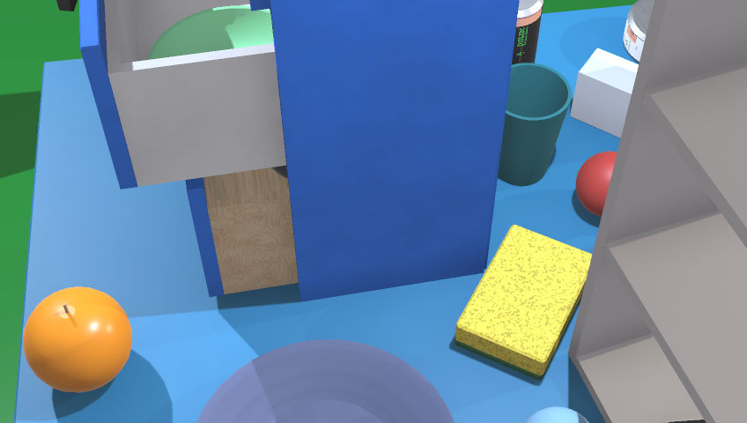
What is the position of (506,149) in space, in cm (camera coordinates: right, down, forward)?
(11.3, -5.3, 92.0)

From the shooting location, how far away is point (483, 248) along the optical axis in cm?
86.8

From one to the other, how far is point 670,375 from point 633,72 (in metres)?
0.288

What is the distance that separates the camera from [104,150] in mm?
986

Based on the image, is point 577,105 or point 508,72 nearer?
point 508,72

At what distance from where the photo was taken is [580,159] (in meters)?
0.975

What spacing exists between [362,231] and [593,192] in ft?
0.682

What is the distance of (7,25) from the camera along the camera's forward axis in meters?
2.462

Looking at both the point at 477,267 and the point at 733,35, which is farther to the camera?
the point at 477,267

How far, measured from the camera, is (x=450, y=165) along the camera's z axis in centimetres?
78.2

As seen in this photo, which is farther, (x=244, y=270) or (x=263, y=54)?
(x=244, y=270)

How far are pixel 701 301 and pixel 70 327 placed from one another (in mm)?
438

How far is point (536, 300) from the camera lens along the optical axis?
0.842m

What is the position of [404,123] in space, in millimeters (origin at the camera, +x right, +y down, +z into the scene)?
(21, -60, 740)

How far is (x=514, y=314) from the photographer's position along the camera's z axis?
83.4 centimetres

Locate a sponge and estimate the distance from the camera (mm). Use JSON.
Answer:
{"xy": [524, 301], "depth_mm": 841}

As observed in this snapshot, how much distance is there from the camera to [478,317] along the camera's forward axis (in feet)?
2.729

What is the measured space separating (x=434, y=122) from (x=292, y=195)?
0.379 feet
